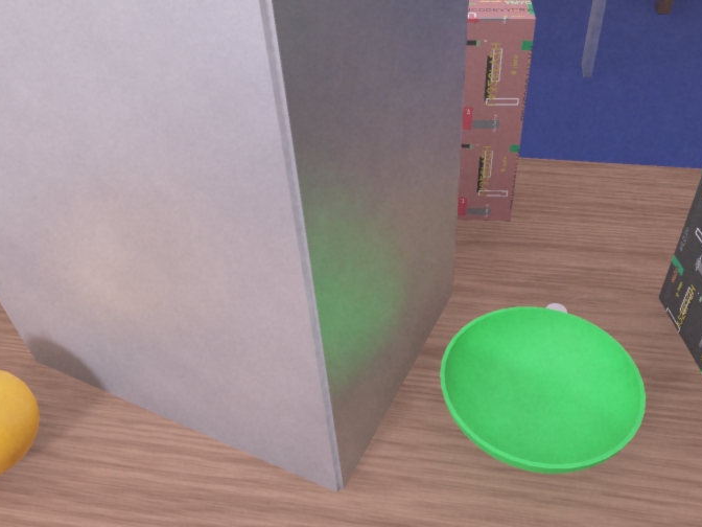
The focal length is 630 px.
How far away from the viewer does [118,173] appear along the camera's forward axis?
0.316 metres

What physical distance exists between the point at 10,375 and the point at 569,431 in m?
0.397

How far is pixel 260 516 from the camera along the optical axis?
0.422m

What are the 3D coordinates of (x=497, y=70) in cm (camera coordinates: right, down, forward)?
(12.6, -16.5, 53.4)

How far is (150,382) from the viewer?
458mm

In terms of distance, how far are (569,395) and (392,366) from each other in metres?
0.138

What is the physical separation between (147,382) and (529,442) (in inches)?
10.83

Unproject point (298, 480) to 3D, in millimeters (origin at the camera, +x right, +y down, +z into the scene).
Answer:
(-36, 150, 439)

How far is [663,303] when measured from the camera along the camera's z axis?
1.747 feet

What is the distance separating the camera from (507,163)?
59.3 cm

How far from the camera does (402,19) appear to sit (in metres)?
0.315

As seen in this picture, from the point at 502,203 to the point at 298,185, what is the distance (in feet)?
1.305

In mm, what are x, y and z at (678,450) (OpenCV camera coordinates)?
(231, 132, 432)

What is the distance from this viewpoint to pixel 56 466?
0.463m

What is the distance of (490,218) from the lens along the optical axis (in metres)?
0.637

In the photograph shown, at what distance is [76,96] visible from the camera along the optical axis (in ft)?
0.966
